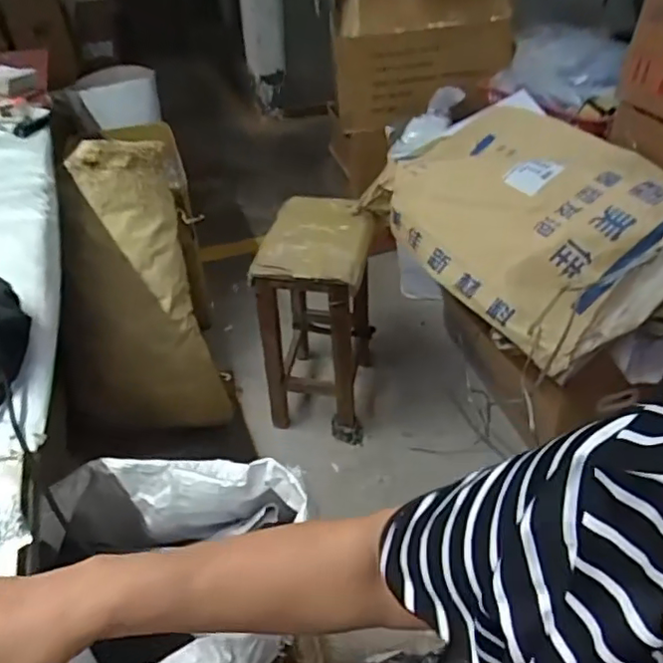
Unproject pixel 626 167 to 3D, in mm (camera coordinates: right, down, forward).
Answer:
(598, -332, 1221)

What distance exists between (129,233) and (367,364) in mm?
818

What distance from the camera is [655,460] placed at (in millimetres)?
237

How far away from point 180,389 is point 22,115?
0.756m

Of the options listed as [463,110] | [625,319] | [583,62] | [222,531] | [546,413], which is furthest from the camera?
[463,110]

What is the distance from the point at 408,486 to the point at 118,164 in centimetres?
104.0

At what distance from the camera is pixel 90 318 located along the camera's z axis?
1353 millimetres

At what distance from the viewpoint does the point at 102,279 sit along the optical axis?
137.2cm

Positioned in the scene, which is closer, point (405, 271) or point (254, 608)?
point (254, 608)

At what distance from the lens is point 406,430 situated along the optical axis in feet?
5.262

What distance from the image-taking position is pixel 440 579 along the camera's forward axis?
351 millimetres

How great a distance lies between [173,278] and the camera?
1534mm

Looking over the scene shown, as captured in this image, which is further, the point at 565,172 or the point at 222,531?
the point at 565,172

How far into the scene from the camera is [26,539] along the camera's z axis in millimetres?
484

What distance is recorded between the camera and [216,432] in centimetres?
164.7

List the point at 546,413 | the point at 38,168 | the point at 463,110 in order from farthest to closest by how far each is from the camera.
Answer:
the point at 463,110, the point at 546,413, the point at 38,168

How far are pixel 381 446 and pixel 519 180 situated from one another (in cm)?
73.7

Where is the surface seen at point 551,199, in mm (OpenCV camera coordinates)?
(434, -261, 1188)

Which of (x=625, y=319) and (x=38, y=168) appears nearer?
(x=625, y=319)

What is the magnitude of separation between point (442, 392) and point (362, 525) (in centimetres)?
155.5

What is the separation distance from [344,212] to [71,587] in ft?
3.960

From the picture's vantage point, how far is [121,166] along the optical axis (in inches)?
55.29

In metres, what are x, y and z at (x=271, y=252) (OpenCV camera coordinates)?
(-0.135, -0.178, 1.334)
